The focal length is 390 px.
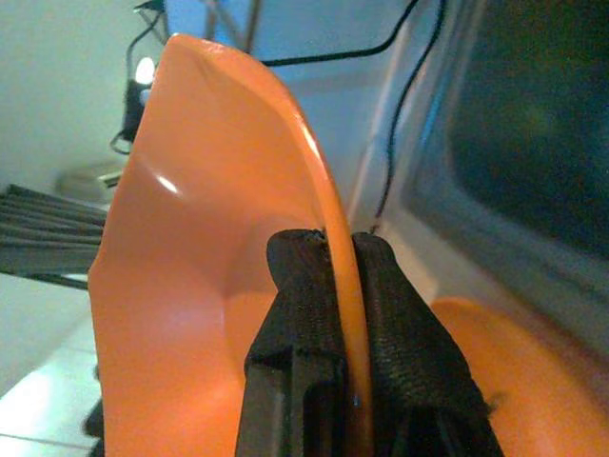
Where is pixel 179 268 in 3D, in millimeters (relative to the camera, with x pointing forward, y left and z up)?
(215, 72, -19)

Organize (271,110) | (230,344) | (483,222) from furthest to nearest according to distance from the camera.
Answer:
(483,222), (230,344), (271,110)

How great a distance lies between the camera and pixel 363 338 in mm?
63

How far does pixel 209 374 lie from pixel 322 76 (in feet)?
1.149

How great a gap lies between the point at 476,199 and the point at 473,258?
0.056m

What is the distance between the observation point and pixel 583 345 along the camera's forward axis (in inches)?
6.24

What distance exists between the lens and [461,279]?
0.878 ft

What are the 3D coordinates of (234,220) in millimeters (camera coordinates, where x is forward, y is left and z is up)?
(189, 36, 7)

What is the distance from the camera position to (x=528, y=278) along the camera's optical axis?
202mm

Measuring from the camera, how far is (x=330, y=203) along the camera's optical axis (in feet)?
0.255

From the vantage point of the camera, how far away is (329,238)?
2.96 inches

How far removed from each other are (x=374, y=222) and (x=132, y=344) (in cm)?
32.3

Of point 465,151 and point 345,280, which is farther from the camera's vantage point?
point 465,151

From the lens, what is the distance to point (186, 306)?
0.215 metres

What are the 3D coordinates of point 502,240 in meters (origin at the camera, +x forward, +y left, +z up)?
(0.235, -0.121, -0.003)

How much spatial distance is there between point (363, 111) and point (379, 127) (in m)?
0.026

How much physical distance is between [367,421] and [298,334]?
0.017 meters

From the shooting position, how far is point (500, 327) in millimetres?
199

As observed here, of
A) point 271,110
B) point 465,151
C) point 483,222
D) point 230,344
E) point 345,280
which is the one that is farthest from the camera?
point 465,151

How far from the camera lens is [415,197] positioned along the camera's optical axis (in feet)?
1.252

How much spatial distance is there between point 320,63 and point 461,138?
0.607ft

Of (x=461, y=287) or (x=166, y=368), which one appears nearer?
(x=166, y=368)

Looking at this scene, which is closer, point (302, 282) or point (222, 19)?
point (302, 282)
